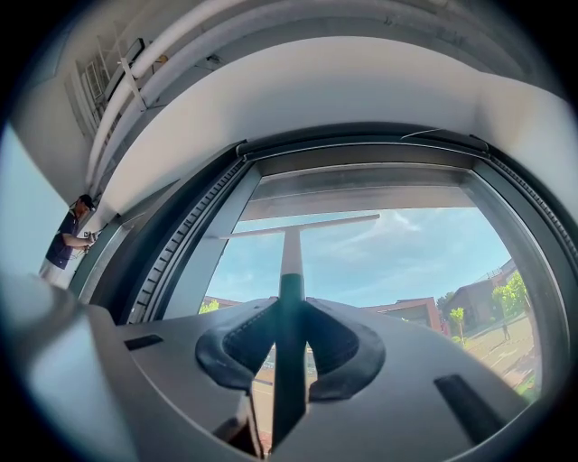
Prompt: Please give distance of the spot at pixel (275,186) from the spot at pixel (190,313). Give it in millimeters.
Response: 365 mm

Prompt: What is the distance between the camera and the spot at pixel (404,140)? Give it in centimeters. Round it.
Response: 22 cm

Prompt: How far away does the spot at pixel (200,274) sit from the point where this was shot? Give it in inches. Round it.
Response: 7 in

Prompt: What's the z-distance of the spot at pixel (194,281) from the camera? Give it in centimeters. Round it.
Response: 16 cm

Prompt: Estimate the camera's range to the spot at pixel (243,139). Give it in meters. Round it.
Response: 0.39 m

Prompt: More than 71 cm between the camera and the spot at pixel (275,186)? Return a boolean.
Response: false

